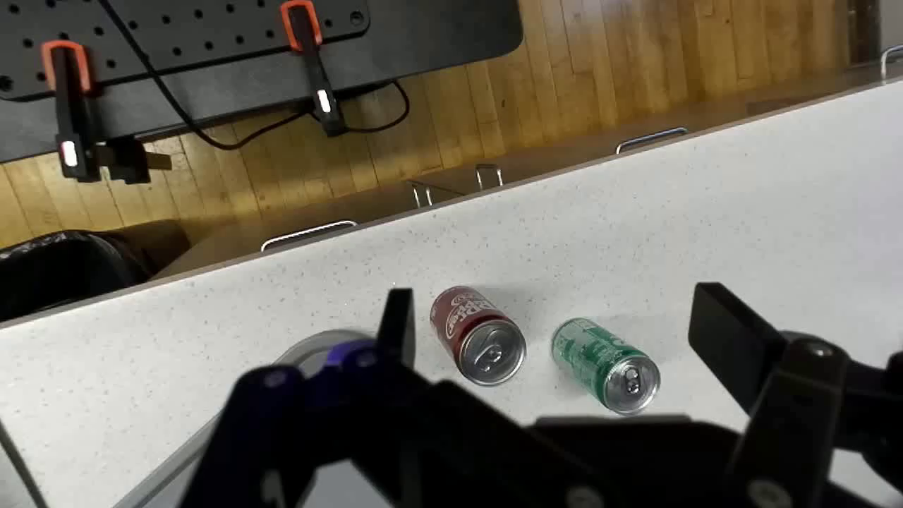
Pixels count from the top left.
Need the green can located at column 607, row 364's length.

4.2 in

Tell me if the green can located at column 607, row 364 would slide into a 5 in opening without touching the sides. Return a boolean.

true

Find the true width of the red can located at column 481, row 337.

2.0 in

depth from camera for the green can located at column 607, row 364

17.0 in

